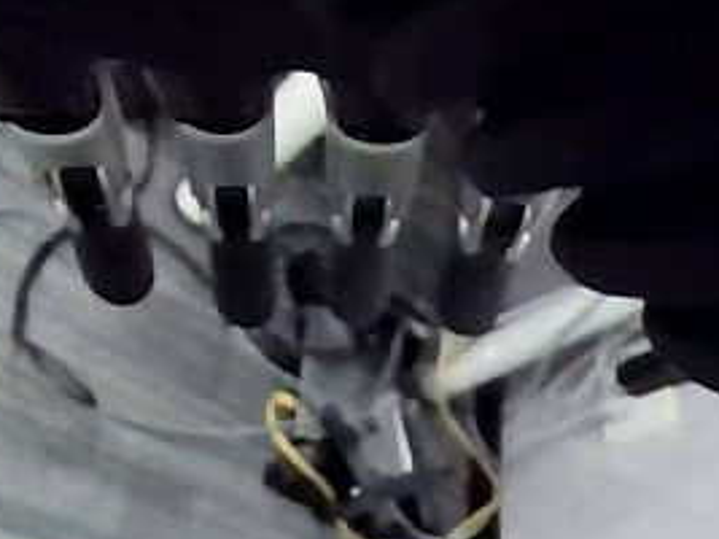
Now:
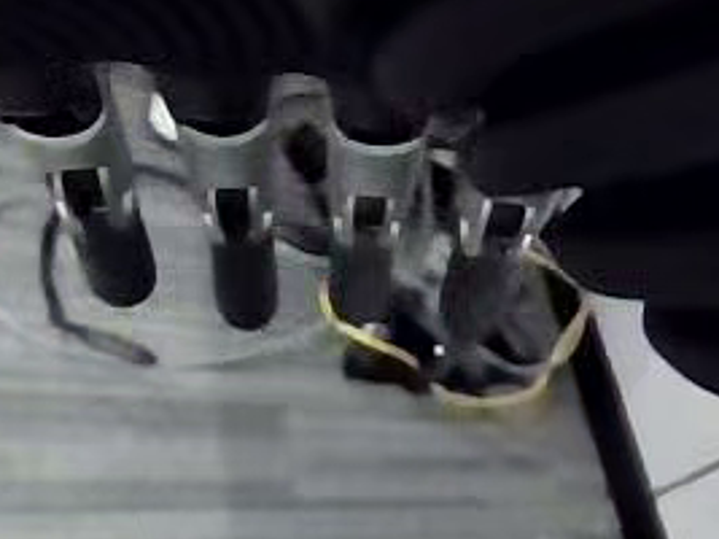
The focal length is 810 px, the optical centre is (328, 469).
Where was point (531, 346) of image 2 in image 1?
[437, 519]
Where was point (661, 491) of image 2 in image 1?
out of view
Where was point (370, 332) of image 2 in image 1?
[301, 452]
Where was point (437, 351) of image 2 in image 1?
[353, 492]
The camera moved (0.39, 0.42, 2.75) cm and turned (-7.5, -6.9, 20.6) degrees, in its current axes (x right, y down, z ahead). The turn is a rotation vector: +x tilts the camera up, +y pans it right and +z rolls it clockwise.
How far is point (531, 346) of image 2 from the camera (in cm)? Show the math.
Same point in image 1: (437, 519)
Lens distortion: small
Corrected for the turn = (437, 519) rotated by (7.5, 6.9, -20.6) degrees = (529, 354)
Parallax in y = 354 - 346 = 8 px, too small to triangulate
Depth by eye ≈ 95.8 cm
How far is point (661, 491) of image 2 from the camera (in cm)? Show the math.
Same point in image 1: out of view, so can't triangulate
Depth by eye ≈ 90.4 cm
